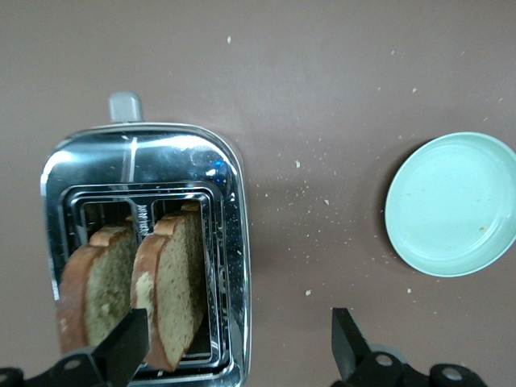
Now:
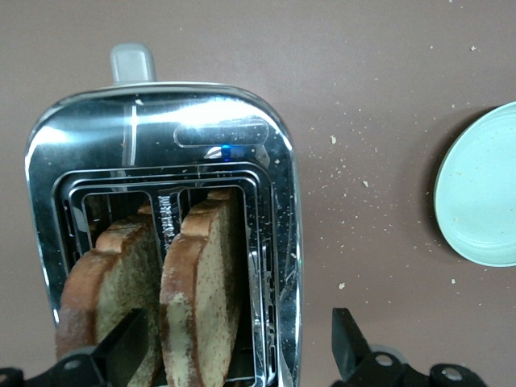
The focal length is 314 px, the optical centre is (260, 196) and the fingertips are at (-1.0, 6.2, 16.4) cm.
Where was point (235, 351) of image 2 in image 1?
[198, 334]
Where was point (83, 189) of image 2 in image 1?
[83, 198]
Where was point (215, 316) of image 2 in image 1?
[177, 297]
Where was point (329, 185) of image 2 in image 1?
[295, 202]
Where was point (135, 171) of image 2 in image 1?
[121, 186]
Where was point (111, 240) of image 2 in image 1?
[101, 237]
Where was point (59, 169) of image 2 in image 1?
[65, 184]
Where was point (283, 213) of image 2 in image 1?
[230, 219]
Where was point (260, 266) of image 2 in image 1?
[213, 260]
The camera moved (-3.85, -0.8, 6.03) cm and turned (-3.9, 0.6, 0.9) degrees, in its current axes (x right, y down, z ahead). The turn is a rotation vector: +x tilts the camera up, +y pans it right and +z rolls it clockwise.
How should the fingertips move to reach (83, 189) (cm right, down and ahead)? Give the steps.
Match in image 1: (83, 198)
Lens distortion: small, but the parallax is too slight for a reliable depth
Estimated depth ~ 17.0 cm
Right of the camera = (x - centre x) * depth / focal length = (83 - 260) * 17.0 / 314 = -9.6 cm
Down from the camera = (y - centre y) * depth / focal length = (189 - 196) * 17.0 / 314 = -0.4 cm
Offset = (right, down, depth) - fingertips = (-9.6, -0.4, 17.0) - (-1.0, 6.2, 16.4) = (-8.6, -6.6, 0.6) cm
If I closed now, would that point be between the fingertips? no
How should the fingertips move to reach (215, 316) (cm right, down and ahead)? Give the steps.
Match in image 1: (177, 297)
Lens distortion: small
Without the rotation = (177, 297) rotated by (3.9, -0.6, -0.9) degrees = (177, 275)
Disparity in y = 275 - 316 = -41 px
Pixels from centre = 275 - 196 = 79 px
Depth = (focal length * move down - pixels from centre * move ahead) / disparity = (314 * (-0.8) - 79 * 6.03) / (-41) = (-251.2 - 476.37) / (-41) = -727.57 / (-41) = 17.7 cm
Right of the camera = (x - centre x) * depth / focal length = (215 - 260) * 17.7 / 314 = -2.5 cm
Down from the camera = (y - centre y) * depth / focal length = (316 - 196) * 17.7 / 314 = 6.8 cm
Offset = (right, down, depth) - fingertips = (-2.5, 6.8, 17.7) - (-1.0, 6.2, 16.4) = (-1.5, 0.6, 1.3) cm
If I closed now, would that point be between the fingertips? maybe
